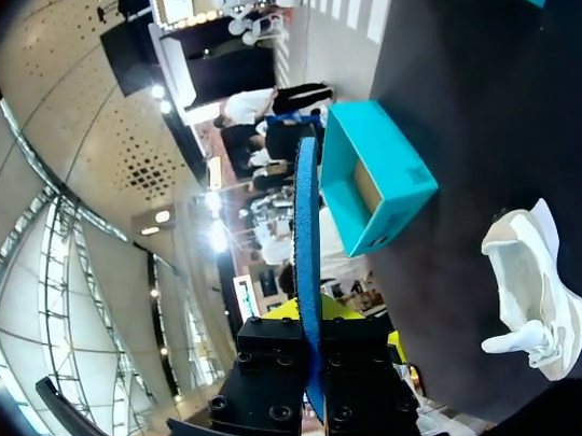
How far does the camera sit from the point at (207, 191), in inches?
246.9
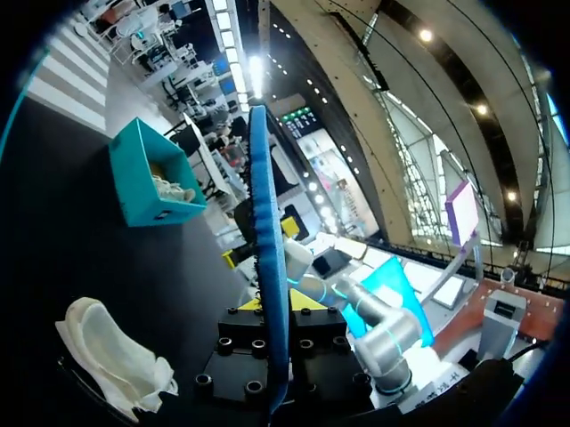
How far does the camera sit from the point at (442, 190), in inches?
159.2
